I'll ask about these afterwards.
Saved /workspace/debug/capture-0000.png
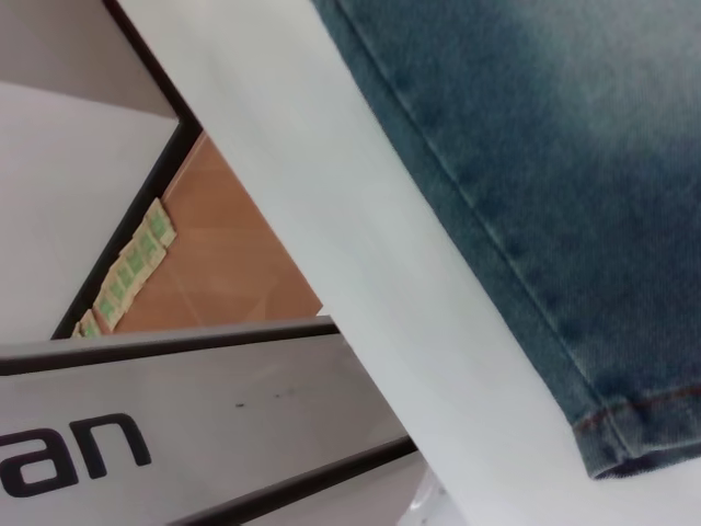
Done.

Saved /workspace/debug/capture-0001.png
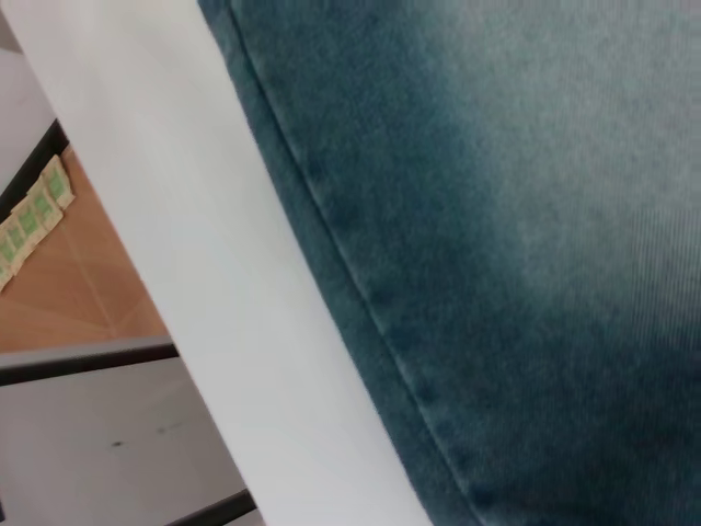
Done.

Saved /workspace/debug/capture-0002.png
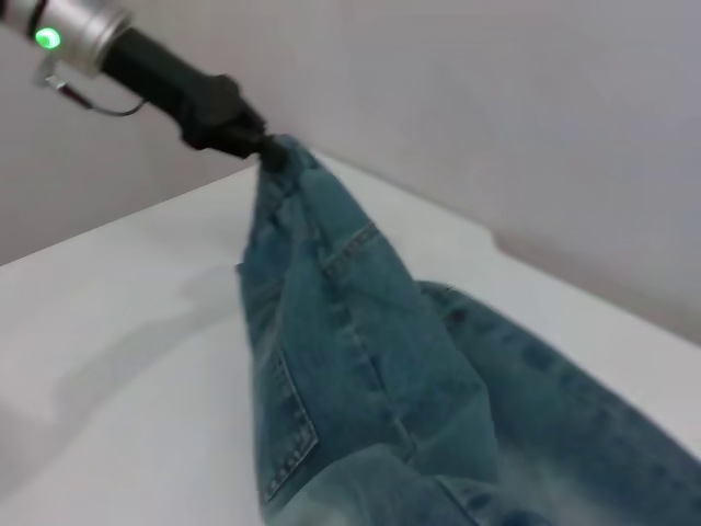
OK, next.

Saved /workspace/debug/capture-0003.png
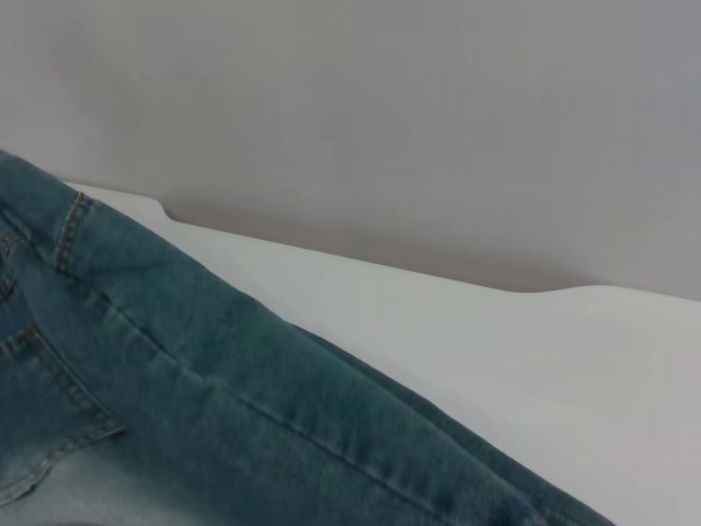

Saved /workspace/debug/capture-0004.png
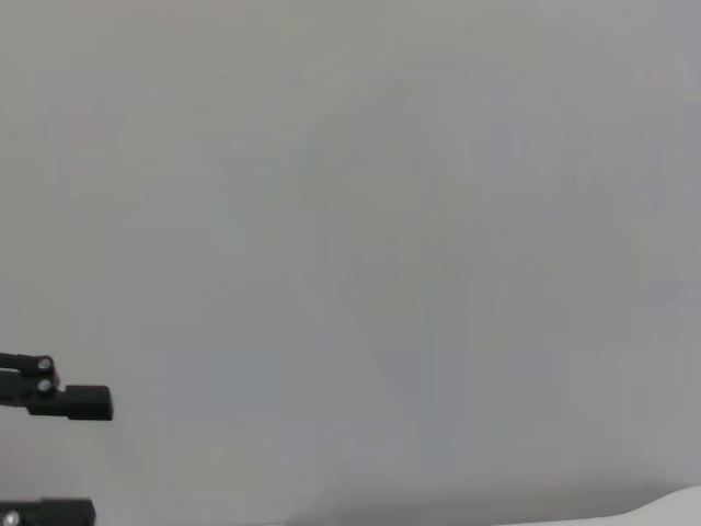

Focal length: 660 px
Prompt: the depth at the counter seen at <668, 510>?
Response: 0.422 m

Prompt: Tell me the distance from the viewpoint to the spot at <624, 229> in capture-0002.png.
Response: 0.531 m

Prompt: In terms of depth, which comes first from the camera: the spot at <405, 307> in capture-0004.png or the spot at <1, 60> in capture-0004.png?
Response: the spot at <405, 307> in capture-0004.png

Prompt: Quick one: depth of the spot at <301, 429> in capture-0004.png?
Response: 0.582 m

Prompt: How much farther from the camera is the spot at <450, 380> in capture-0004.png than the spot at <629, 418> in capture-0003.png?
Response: 0.164 m

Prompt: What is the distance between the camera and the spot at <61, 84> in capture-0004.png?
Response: 0.576 m

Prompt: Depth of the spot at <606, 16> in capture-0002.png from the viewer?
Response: 0.463 m

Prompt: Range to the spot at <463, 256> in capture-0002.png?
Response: 0.652 m

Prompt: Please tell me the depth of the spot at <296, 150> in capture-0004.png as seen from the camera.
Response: 0.479 m

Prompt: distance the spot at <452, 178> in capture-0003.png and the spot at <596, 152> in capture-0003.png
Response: 0.087 m

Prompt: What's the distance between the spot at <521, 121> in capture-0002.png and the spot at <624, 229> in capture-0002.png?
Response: 0.125 m

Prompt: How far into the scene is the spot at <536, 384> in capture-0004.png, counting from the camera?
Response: 0.452 m

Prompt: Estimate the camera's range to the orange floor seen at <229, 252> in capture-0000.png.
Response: 1.344 m

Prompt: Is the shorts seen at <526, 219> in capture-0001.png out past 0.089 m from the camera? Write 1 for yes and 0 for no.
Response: 1

